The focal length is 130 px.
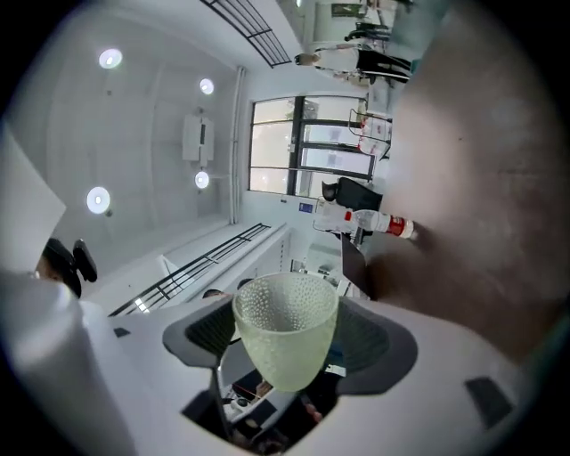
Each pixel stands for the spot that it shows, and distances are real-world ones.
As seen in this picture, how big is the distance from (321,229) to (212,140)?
462.0cm

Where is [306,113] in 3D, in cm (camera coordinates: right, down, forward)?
(63.5, -371.3, 343.3)

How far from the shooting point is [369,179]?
350.1 centimetres

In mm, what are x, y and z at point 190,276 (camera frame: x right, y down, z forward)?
(-2101, 995, 2478)

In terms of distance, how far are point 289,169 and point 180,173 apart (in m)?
3.455

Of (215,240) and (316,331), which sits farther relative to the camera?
(215,240)

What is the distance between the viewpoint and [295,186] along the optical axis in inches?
174.25

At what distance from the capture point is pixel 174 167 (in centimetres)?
301.6

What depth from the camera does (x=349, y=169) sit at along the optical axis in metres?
3.643

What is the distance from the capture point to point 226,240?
3.893 m

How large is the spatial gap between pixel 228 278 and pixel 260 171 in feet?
12.849

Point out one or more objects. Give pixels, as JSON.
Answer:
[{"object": "cup", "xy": [285, 332]}]

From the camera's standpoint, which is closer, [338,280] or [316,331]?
[316,331]

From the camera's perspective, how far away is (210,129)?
341.4cm

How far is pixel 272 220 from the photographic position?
15.762 feet

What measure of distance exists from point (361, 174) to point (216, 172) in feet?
15.888

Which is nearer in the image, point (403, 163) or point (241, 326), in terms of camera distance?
point (241, 326)

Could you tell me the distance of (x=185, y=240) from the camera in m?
3.561
